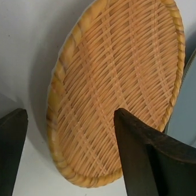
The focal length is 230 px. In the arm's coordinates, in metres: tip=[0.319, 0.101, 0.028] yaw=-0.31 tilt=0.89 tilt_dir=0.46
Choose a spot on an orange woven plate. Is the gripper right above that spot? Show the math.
Orange woven plate: at (116, 79)
Spot straight below the gripper: (64, 110)
Error right in the image ≈ 0.059 m
Error up in the image ≈ 0.010 m
Image right, in the arm's axes = (cos(yaw), sin(yaw)) = (cos(-0.31), sin(-0.31)) = (0.952, -0.305)
Image up, in the arm's axes = (-sin(yaw), cos(yaw)) = (0.305, 0.952)
Move = error right * image right + error up * image up = 0.059 * (0.952, -0.305) + 0.010 * (0.305, 0.952) = (0.059, -0.008) m
Target = tip + move = (0.319, 0.101) + (0.059, -0.008) = (0.378, 0.093) m
Distance to move = sqrt(0.059^2 + (-0.008)^2) = 0.060 m
Lined up (within 0.02 m)? 0.060 >= 0.02, so no
